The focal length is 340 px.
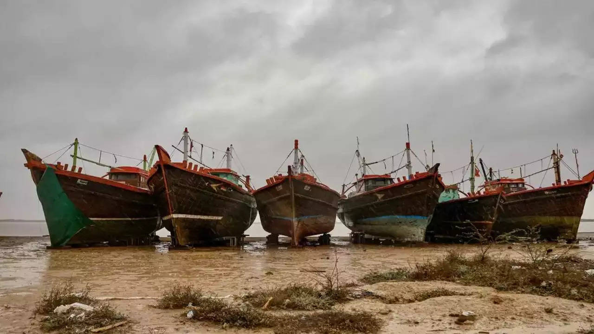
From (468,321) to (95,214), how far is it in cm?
1708

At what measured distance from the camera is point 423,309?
4738mm

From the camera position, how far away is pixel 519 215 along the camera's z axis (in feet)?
71.4

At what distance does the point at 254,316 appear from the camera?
13.7 ft

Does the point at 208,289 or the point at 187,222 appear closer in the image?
the point at 208,289

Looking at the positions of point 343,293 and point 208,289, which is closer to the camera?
point 343,293

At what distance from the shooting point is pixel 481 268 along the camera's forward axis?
7422 mm

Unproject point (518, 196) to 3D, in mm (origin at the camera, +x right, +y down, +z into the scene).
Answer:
(13912, 1854, 21547)

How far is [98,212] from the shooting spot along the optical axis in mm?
16594

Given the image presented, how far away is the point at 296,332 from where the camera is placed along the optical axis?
3.81m

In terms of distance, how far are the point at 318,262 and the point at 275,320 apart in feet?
22.6

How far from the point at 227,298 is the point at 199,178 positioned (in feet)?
36.5

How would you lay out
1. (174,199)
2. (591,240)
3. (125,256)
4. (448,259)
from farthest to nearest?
(591,240)
(174,199)
(125,256)
(448,259)

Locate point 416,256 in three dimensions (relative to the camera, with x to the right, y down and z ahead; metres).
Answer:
(4.60, 3.42, 13.12)

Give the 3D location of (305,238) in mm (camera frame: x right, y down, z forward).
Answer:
(515, 4274, 20547)

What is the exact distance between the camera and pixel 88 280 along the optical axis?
739cm

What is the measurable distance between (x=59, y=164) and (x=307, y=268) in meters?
13.0

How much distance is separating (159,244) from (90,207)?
618 cm

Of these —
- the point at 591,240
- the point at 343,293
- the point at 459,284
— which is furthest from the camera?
the point at 591,240

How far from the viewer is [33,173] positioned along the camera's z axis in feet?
51.8

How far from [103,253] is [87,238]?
402 centimetres

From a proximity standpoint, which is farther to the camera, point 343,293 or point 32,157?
point 32,157

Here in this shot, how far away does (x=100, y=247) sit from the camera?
53.7 ft
